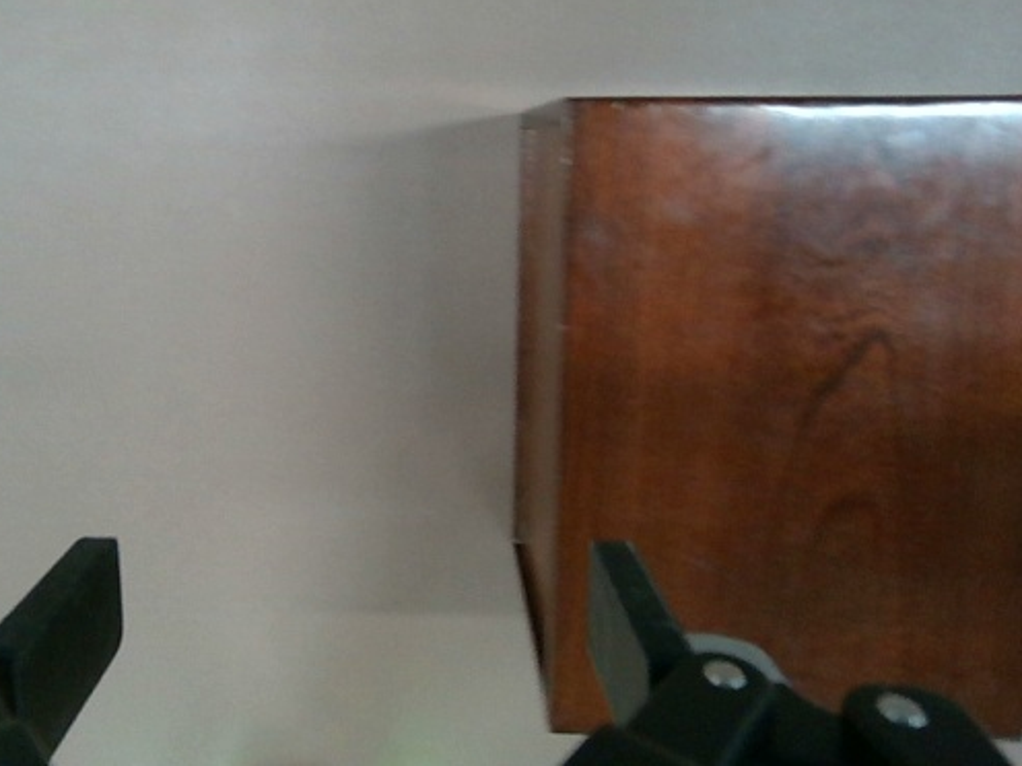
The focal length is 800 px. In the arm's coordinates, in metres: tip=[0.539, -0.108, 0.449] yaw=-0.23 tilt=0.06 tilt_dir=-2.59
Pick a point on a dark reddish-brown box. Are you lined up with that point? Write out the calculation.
Dark reddish-brown box: at (790, 334)
Going straight down, the gripper lands at: (417, 283)
Gap right in the image ≈ 0.192 m
Gap up in the image ≈ 0.000 m
Image right, in the arm's axes = (cos(yaw), sin(yaw)) = (cos(-0.23), sin(-0.23)) = (0.974, -0.228)
Image up, in the arm's axes = (-sin(yaw), cos(yaw)) = (0.228, 0.974)
Move = gap right × image right + gap up × image up = 0.192 × (0.974, -0.228) + 0.000 × (0.228, 0.974) = (0.187, -0.044) m
New position = tip + move = (0.539, -0.108) + (0.187, -0.044) = (0.726, -0.152) m
Distance to move = √(0.187² + (-0.044)²) = 0.192 m
Lined up (within 0.02 m)? 0.192 ≥ 0.02, so no
